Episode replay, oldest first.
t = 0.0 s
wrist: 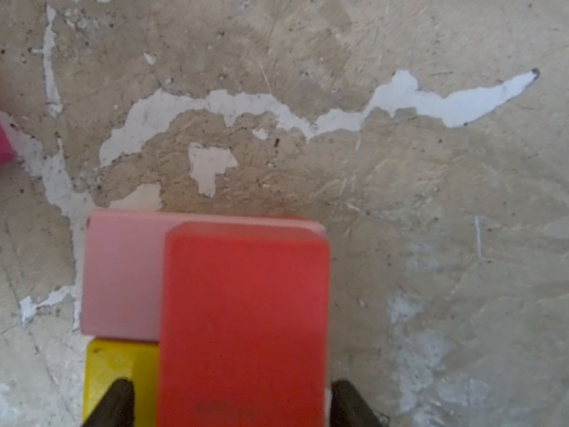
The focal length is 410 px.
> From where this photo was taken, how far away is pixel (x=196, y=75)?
12.7 cm
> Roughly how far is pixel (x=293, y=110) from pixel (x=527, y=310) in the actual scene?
9.4 cm
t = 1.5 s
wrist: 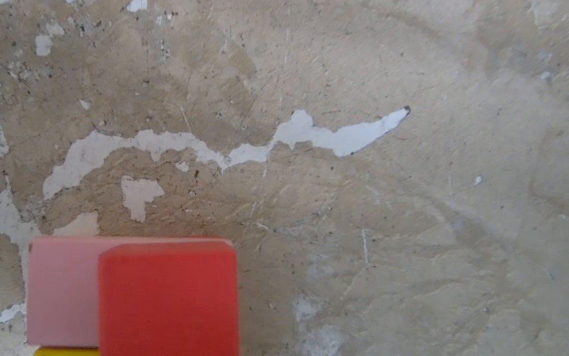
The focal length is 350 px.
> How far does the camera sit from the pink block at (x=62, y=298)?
8.8 cm
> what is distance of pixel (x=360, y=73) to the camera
15.3 cm
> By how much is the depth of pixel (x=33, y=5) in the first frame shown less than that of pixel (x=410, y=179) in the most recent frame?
3.5 cm
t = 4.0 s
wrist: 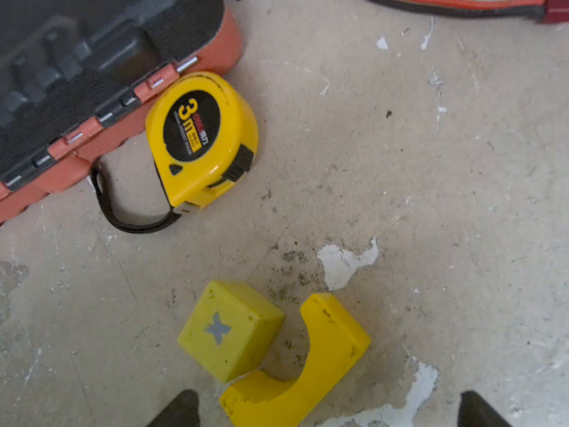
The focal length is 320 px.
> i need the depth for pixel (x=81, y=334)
20.1 cm
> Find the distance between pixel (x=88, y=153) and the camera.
20.9 cm
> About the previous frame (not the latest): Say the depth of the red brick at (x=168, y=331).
6.5 cm
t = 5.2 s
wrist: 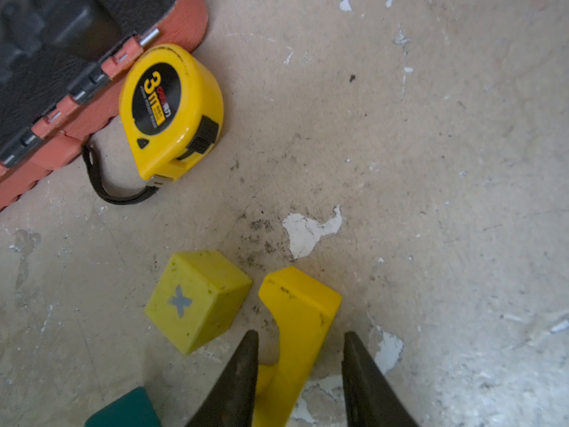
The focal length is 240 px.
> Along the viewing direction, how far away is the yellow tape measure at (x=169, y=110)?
12.0 cm
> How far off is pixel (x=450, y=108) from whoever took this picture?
9.9 cm
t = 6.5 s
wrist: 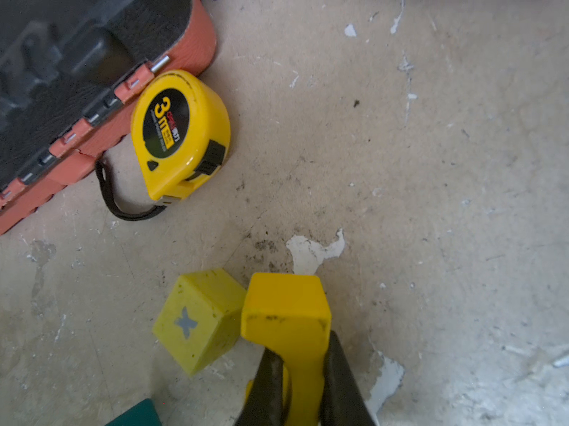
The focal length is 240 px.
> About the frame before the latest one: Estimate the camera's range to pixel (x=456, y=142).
9.7 cm
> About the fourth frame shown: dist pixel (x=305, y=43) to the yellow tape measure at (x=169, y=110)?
7.7 cm
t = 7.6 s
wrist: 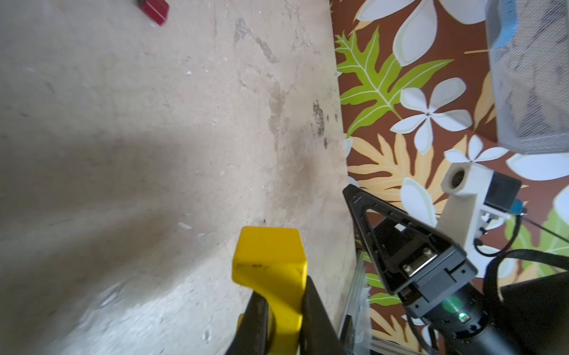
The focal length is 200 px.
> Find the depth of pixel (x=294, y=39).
26.5 cm
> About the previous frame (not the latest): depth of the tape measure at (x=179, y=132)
12.5 cm
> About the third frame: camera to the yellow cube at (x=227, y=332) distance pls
13.3 cm
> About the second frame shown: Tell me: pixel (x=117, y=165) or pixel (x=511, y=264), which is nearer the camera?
pixel (x=117, y=165)
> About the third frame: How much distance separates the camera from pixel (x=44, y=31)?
16.8 cm
